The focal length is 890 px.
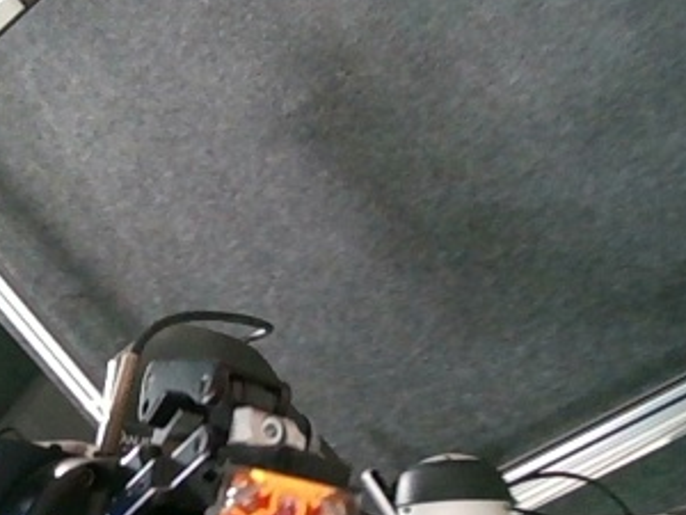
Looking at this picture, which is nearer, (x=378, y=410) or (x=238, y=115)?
(x=238, y=115)

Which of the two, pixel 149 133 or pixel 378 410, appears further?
pixel 378 410

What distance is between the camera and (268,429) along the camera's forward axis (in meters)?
0.28

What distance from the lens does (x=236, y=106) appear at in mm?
1494

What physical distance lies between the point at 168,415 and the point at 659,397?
4.589 ft

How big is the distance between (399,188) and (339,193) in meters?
0.10

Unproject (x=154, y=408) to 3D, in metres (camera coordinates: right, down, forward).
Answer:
(-0.068, 0.055, 0.312)

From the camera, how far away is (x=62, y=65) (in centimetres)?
148.5

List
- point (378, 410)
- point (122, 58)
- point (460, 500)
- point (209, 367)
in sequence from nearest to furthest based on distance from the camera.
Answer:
1. point (209, 367)
2. point (460, 500)
3. point (122, 58)
4. point (378, 410)

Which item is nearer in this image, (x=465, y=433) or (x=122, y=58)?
(x=122, y=58)

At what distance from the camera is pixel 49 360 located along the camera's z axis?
1.53m

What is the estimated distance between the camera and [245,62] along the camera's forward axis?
147.0 centimetres

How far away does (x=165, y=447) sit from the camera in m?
0.29

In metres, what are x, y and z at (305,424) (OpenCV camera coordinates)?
(-0.013, 0.058, 0.302)

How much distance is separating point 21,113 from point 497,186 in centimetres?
81.6

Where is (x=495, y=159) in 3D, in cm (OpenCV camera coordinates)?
(24.0, -15.4, 149.8)

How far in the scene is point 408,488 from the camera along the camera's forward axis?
2.699 ft

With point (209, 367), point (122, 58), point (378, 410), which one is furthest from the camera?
point (378, 410)

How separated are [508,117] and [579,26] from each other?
16.3 centimetres

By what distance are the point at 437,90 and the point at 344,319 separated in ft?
1.39

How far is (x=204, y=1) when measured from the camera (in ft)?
4.74

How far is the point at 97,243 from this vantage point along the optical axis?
1586 mm

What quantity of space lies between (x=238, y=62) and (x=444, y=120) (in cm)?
34.4
